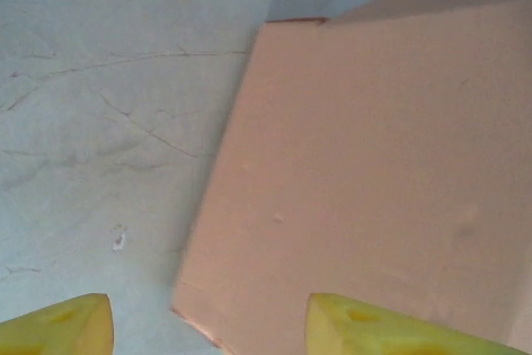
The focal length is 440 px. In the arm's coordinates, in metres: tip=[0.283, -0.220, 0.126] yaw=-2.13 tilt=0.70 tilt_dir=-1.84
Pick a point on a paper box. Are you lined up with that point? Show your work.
Paper box: pixel (393, 143)
Spot straight below the gripper: (32, 183)
Error right in the image ≈ 0.088 m
Error up in the image ≈ 0.022 m
Image right, in the arm's axes = (cos(yaw), sin(yaw)) = (cos(-2.13), sin(-2.13)) = (-0.531, -0.848)
Image up, in the arm's axes = (-sin(yaw), cos(yaw)) = (0.848, -0.531)
Move = error right × image right + error up × image up = 0.088 × (-0.531, -0.848) + 0.022 × (0.848, -0.531) = (-0.028, -0.086) m
Goal = tip + move = (0.283, -0.220) + (-0.028, -0.086) = (0.255, -0.306) m
Distance to move = √((-0.028)² + (-0.086)²) = 0.090 m
Lined up (within 0.02 m)? 0.090 ≥ 0.02, so no
